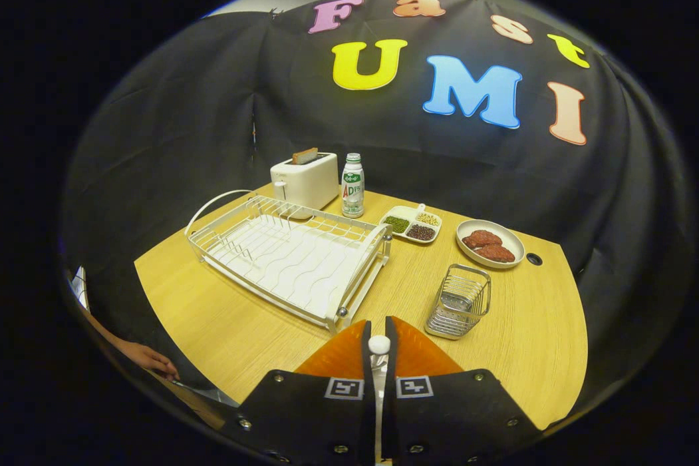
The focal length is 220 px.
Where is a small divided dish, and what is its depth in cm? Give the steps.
Position in the image: (421, 220)
Edges: (386, 213), (439, 229)
Size in pixels = sqrt((439 - 386)^2 + (229 - 213)^2) = 55 px
Real size ≈ 15.9 cm
Depth = focal length * real size / size in pixels = 220 * 15.9 / 55 = 63.6 cm
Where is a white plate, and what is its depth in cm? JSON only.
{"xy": [471, 225], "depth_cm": 59.7}
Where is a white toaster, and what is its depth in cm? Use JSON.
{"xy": [306, 184], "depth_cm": 50.6}
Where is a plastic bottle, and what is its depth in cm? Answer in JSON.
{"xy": [353, 170], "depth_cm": 52.2}
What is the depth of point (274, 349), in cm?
26.0
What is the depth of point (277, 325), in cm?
30.0
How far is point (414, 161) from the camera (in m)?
0.74
